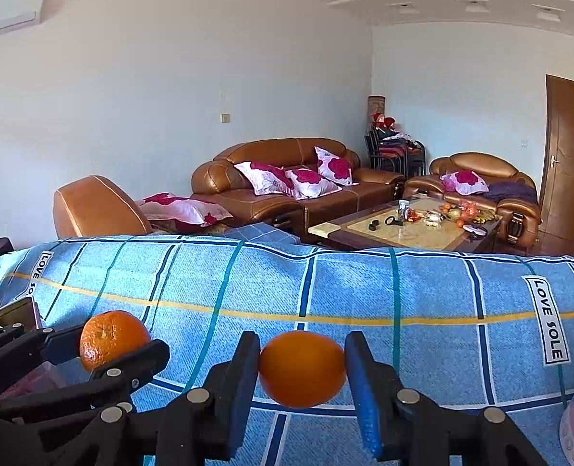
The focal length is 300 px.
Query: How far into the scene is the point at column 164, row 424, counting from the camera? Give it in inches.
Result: About 2.3 inches
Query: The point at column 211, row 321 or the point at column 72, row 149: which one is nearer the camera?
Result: The point at column 211, row 321
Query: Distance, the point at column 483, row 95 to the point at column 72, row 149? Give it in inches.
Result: About 174.5 inches
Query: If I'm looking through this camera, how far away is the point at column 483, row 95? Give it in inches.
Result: About 114.3 inches
